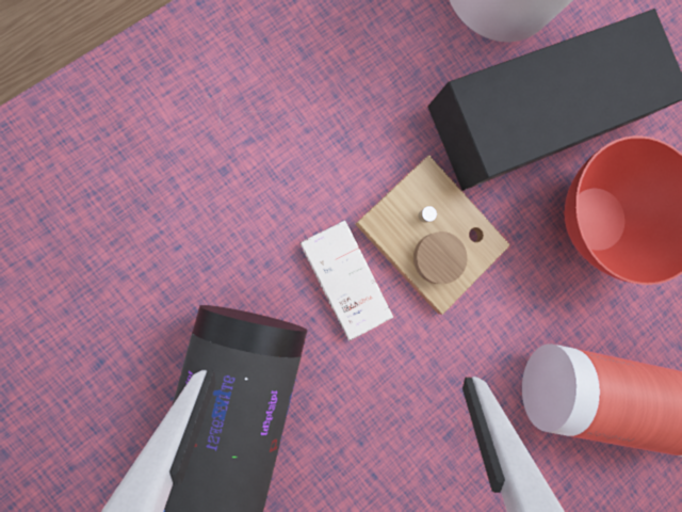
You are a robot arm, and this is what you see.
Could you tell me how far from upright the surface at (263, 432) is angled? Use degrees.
51

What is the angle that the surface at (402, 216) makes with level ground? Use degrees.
0

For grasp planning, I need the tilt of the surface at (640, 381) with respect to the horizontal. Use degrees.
37

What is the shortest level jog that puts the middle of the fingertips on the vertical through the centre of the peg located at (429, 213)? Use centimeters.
11.0

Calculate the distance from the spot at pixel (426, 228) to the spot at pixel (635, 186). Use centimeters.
16.2

